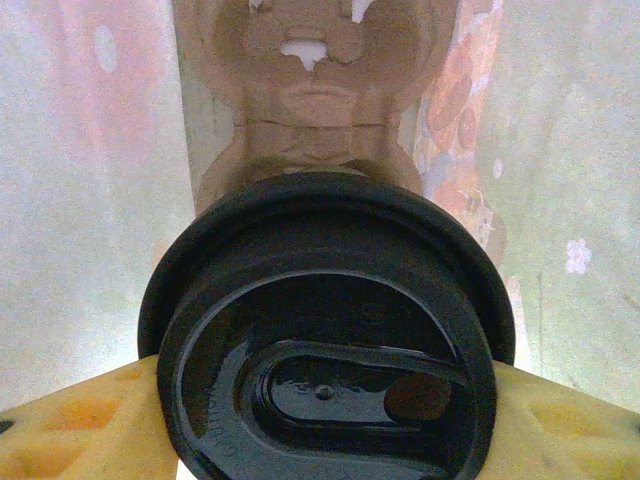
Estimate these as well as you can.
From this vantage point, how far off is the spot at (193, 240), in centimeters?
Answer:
About 8.4 cm.
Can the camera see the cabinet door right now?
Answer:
no
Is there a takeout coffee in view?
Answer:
yes
